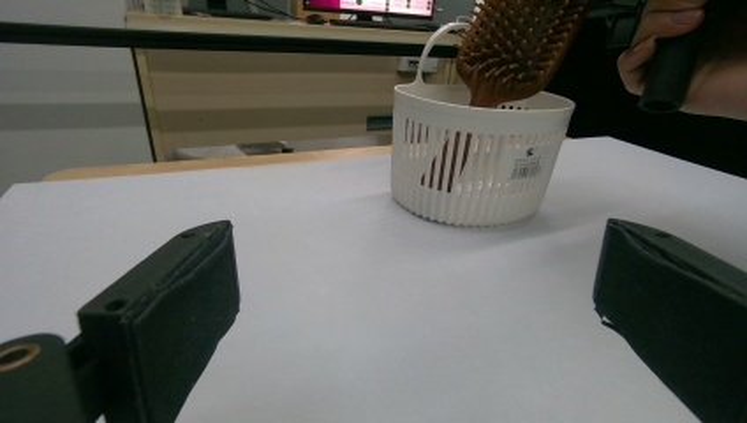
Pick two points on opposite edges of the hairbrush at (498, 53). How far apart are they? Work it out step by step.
Real size ≈ 8.4 cm
Opposite edges: (458, 53), (564, 53)
Size in the image = 564 - 458 = 106 px
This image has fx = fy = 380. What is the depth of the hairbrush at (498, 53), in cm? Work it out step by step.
Depth = focal length * real size / size in the image = 380 * 8.4 / 106 = 30.1 cm
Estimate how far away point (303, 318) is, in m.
0.216
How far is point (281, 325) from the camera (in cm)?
21.1
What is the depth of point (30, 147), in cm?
111.8
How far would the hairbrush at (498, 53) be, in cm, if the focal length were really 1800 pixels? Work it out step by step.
Depth = focal length * real size / size in the image = 1800 * 8.4 / 106 = 142.6 cm
